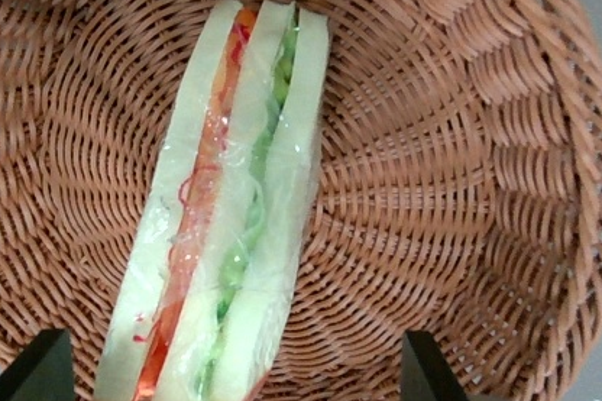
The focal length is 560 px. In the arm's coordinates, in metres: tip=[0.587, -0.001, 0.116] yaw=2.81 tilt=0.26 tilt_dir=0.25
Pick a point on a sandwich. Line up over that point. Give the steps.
Sandwich: at (225, 229)
Going straight down, the gripper lands at: (243, 334)
Offset right in the image ≈ -0.011 m
Offset up in the image ≈ 0.025 m
Image right, in the arm's axes = (cos(yaw), sin(yaw)) = (cos(2.81), sin(2.81)) = (-0.946, 0.326)
Image up, in the arm's axes = (-sin(yaw), cos(yaw)) = (-0.326, -0.946)
Move = offset right × image right + offset up × image up = -0.011 × (-0.946, 0.326) + 0.025 × (-0.326, -0.946) = (0.002, -0.027) m
New position = tip + move = (0.587, -0.001) + (0.002, -0.027) = (0.589, -0.028) m
Distance to move = √(0.002² + (-0.027)²) = 0.027 m
Lined up before the move (within 0.02 m)? 0.027 ≥ 0.02, so no
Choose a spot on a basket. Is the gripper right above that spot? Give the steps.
Basket: at (469, 136)
Going straight down, the gripper lands at: (243, 334)
Offset right in the image ≈ 0.069 m
Offset up in the image ≈ 0.037 m
Image right, in the arm's axes = (cos(yaw), sin(yaw)) = (cos(2.81), sin(2.81)) = (-0.946, 0.326)
Image up, in the arm's axes = (-sin(yaw), cos(yaw)) = (-0.326, -0.946)
Move = offset right × image right + offset up × image up = 0.069 × (-0.946, 0.326) + 0.037 × (-0.326, -0.946) = (-0.077, -0.013) m
New position = tip + move = (0.587, -0.001) + (-0.077, -0.013) = (0.510, -0.014) m
Distance to move = √((-0.077)² + (-0.013)²) = 0.078 m
Lined up (within 0.02 m)? 0.078 ≥ 0.02, so no
